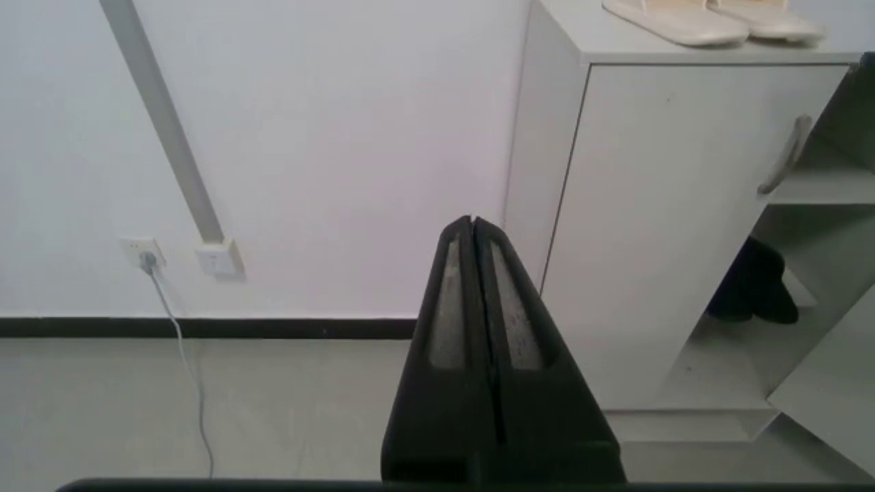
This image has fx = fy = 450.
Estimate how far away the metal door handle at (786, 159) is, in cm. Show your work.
Physical span ≈ 9.7 cm
Opposite edges: (768, 193), (810, 116)
Span in pixels = √((810 - 768)² + (193 - 116)²) = 88 px
Depth = focal length × physical span / span in pixels = 450 × 9.7 / 88 = 49.6 cm
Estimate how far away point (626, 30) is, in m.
0.492
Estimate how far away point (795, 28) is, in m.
0.452
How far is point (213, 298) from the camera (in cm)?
110.4
